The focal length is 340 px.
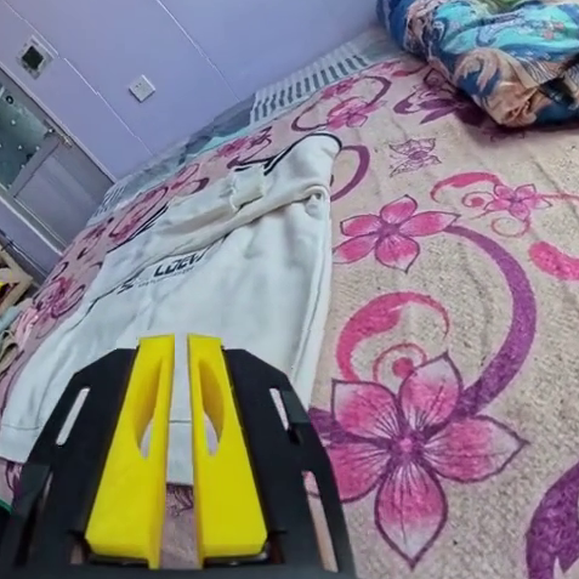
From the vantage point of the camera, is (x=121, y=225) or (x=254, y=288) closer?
(x=254, y=288)

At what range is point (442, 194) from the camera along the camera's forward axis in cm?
35.0

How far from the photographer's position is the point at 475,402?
0.630 feet

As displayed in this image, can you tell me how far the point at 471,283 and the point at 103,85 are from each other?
1.672m

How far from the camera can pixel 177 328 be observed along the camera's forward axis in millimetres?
385

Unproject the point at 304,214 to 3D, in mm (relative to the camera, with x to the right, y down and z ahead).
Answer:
(20, -91, 421)

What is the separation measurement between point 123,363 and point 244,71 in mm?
1495

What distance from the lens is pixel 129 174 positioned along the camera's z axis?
5.243ft

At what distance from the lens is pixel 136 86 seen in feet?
4.259

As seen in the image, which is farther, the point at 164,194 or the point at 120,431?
the point at 164,194

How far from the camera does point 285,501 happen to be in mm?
63

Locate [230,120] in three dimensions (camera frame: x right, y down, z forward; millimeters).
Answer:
(-182, -619, 1180)

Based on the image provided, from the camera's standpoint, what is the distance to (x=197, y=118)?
1411 millimetres

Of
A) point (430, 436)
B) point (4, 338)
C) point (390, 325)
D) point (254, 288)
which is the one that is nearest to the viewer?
point (430, 436)

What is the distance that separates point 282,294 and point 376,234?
0.113 m

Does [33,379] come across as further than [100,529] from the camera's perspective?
Yes

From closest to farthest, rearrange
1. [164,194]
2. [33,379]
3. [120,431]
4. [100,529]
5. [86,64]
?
1. [100,529]
2. [120,431]
3. [33,379]
4. [164,194]
5. [86,64]

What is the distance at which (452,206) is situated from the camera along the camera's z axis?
329mm

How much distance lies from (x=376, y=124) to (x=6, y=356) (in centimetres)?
96.4

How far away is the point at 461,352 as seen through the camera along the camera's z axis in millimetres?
222

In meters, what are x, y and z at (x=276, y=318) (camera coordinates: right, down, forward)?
(-0.012, 0.026, 0.315)

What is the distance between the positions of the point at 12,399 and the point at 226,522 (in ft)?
2.066

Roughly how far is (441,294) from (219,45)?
1400 mm
